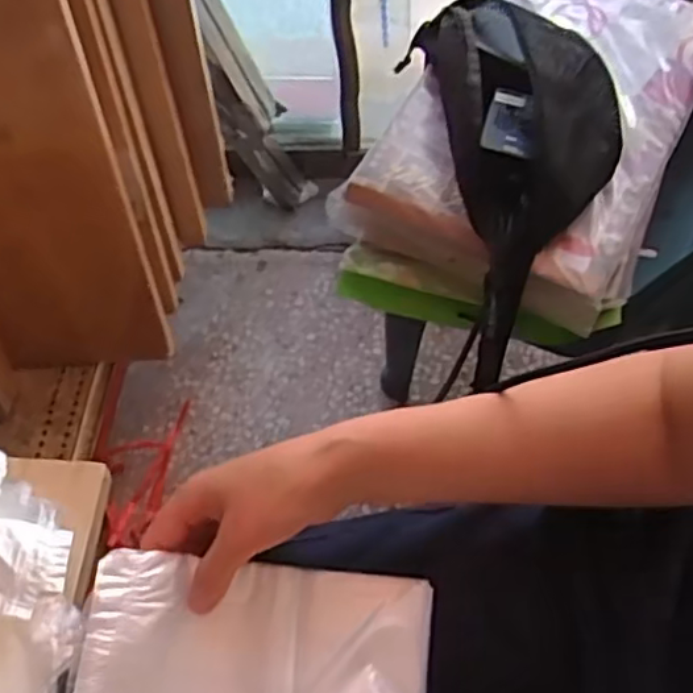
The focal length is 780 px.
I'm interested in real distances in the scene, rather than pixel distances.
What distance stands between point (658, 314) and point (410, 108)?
11.42 inches

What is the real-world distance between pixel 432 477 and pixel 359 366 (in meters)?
0.596

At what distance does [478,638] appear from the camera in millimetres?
478

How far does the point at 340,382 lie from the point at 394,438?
0.591 meters

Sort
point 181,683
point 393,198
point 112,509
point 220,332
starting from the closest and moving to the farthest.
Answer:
point 181,683, point 393,198, point 112,509, point 220,332

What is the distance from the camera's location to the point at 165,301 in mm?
883

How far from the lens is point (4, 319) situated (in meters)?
0.813

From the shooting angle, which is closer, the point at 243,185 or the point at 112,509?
the point at 112,509

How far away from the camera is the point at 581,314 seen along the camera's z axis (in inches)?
24.81

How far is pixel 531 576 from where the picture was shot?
0.482 m

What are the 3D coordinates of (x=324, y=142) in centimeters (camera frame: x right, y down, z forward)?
(-3.1, -29.3, 112.6)

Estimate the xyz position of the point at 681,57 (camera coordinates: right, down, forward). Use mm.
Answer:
(314, -271, 717)

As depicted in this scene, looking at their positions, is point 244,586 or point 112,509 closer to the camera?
point 244,586

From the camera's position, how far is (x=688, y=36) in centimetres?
72.2

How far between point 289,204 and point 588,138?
0.587 metres

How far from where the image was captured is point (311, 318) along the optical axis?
1091 millimetres

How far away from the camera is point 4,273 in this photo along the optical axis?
788mm

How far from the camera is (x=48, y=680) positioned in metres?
0.493

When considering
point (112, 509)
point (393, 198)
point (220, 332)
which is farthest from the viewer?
point (220, 332)

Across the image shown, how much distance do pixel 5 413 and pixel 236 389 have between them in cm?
29.8

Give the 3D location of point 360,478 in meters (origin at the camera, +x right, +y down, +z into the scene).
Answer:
(0.008, 0.075, 0.449)

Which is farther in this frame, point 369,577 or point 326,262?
point 326,262

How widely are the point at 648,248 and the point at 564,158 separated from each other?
17.1cm
